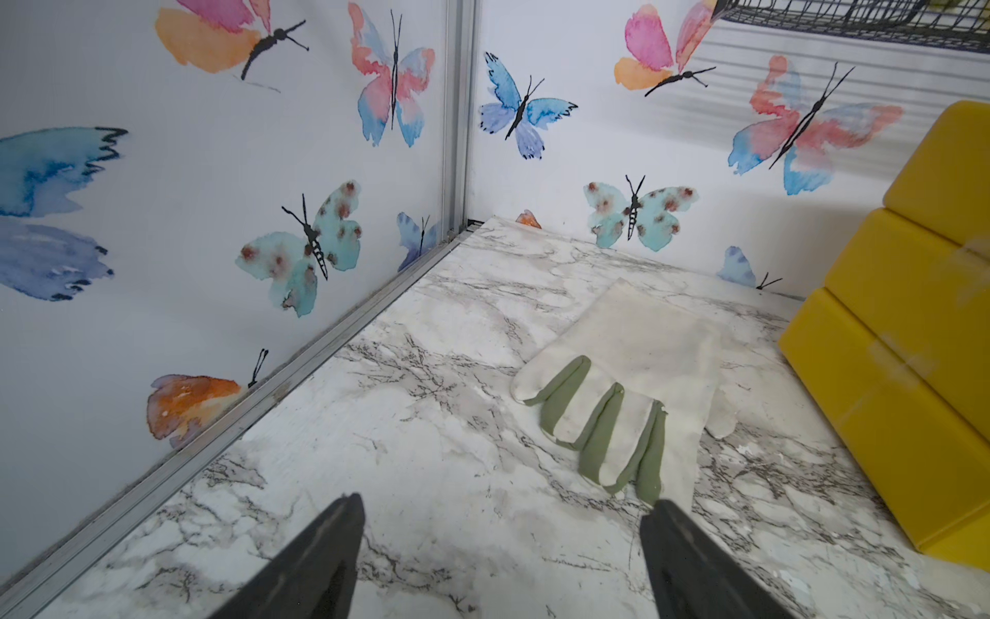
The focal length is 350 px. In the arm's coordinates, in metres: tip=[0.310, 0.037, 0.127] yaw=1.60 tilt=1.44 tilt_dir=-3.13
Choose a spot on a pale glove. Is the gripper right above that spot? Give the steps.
Pale glove: pixel (643, 353)
Where the gripper would land: below the image
Offset right in the image ≈ 0.154 m
Offset up in the image ≈ 0.210 m
Image right, in the arm's axes = (cos(yaw), sin(yaw)) = (cos(1.60), sin(1.60)) = (-0.029, 1.000)
Image up, in the arm's axes = (-sin(yaw), cos(yaw)) = (-1.000, -0.029)
Move = offset right · image right + offset up · image up = 0.154 · (-0.029, 1.000) + 0.210 · (-1.000, -0.029) = (-0.214, 0.148) m
Goal = tip + move = (0.310, 0.037) + (-0.214, 0.148) = (0.096, 0.185) m
Distance to move = √((-0.214)² + 0.148²) = 0.260 m
Lined up (within 0.02 m)? 0.260 ≥ 0.02, so no
